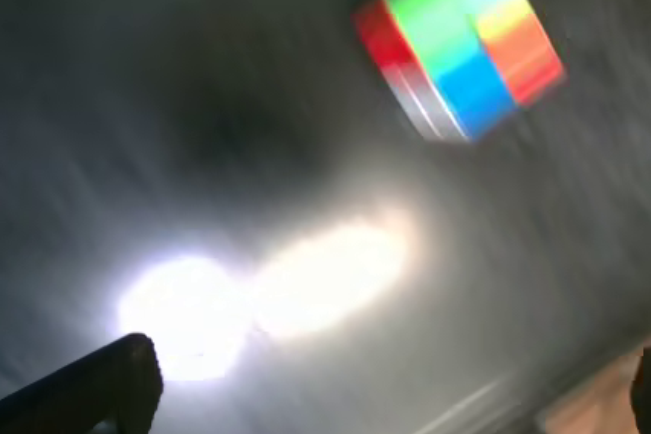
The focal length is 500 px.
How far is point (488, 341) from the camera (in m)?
0.261
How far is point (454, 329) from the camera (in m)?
0.255
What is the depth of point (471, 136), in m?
0.244
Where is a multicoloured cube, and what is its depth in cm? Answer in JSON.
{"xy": [463, 35], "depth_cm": 18.4}
